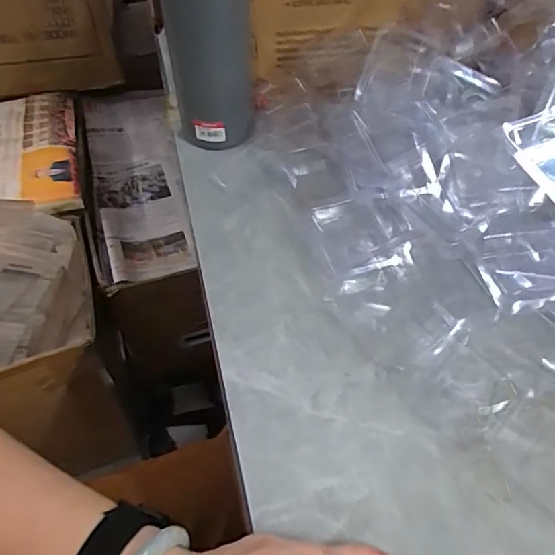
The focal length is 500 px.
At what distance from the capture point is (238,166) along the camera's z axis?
20.65 inches

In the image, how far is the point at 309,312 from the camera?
16.94 inches

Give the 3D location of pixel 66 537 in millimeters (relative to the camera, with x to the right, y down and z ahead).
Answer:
(-117, 143, 313)

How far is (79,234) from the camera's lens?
971 millimetres

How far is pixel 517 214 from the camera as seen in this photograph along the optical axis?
39.7 centimetres

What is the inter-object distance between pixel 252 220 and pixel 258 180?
5.2 cm

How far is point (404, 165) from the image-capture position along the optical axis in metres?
0.458

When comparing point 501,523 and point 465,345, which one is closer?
point 501,523

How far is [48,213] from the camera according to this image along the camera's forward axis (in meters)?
0.937

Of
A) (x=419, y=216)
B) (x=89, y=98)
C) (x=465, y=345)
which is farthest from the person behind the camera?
(x=89, y=98)

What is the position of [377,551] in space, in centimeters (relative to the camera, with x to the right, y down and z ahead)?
(6.2, 16.3, 32.5)

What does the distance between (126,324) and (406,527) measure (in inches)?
28.29

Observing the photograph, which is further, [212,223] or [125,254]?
[125,254]

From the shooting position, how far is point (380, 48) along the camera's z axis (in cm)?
48.4

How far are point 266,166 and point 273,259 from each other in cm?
11.5

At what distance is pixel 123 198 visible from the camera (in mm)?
1017

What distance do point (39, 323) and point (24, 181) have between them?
1.037 feet

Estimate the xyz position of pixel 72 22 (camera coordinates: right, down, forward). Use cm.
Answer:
(-42.6, -53.2, 100.9)

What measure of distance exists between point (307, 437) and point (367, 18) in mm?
449

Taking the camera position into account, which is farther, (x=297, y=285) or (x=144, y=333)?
(x=144, y=333)

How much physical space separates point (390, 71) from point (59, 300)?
33.87 inches

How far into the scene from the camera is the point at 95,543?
1.047ft

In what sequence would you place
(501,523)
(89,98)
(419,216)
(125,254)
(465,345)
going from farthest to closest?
(89,98) > (125,254) > (419,216) > (465,345) > (501,523)
